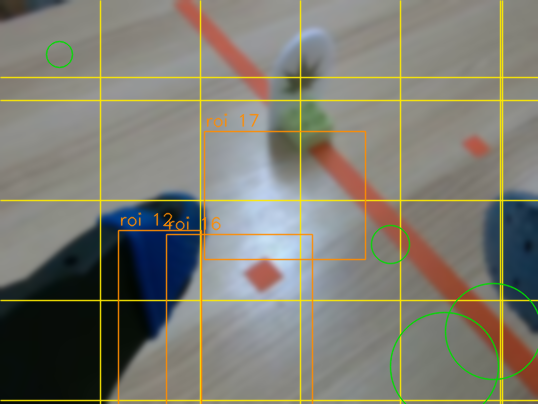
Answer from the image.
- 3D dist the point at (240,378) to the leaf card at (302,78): 22 cm
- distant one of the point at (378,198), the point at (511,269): The point at (378,198)
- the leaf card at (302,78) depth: 35 cm
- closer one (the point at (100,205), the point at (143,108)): The point at (100,205)
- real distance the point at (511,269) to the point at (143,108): 36 cm
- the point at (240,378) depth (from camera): 28 cm
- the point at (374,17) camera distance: 48 cm
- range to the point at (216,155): 38 cm
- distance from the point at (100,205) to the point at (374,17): 33 cm
